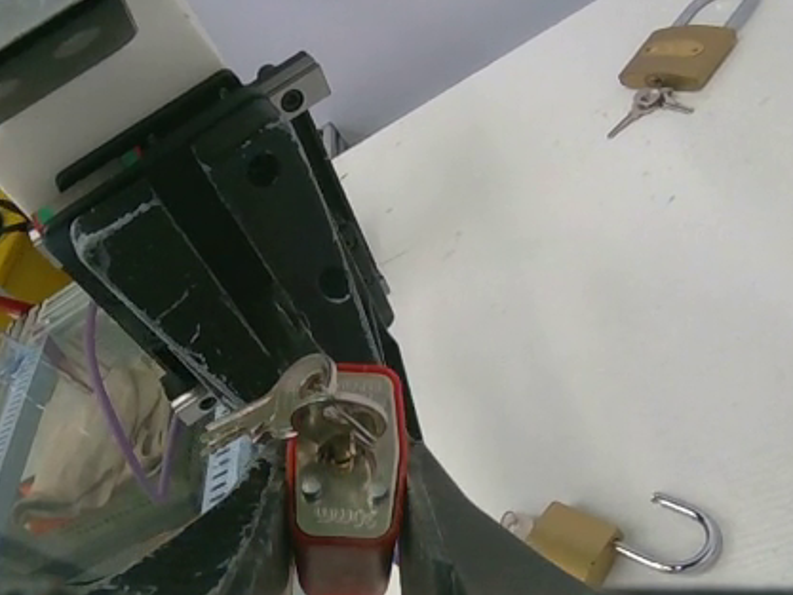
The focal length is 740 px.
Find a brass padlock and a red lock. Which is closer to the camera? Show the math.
Brass padlock: at (681, 56), depth ≈ 53.2 cm
Red lock: at (343, 502), depth ≈ 12.2 cm
Depths: 12.2 < 53.2
Closer: red lock
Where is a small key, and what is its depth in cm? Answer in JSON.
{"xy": [263, 419], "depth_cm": 12.8}
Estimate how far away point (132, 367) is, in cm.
114.5
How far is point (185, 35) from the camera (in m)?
0.16
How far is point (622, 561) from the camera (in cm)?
36.5
